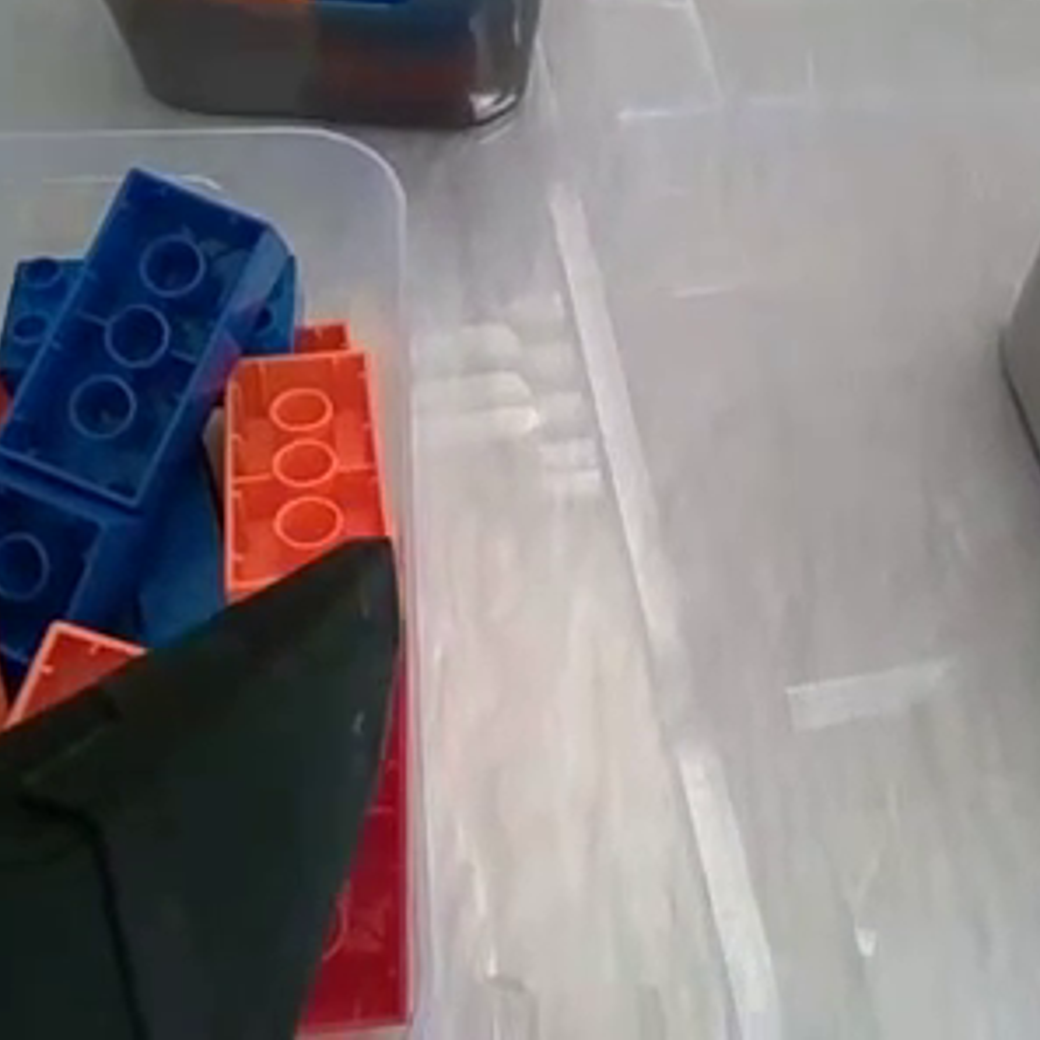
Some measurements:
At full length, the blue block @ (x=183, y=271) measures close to 6.5 centimeters.
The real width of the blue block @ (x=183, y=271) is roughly 3.7 centimeters.
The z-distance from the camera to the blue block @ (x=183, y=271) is 24.2 centimeters.
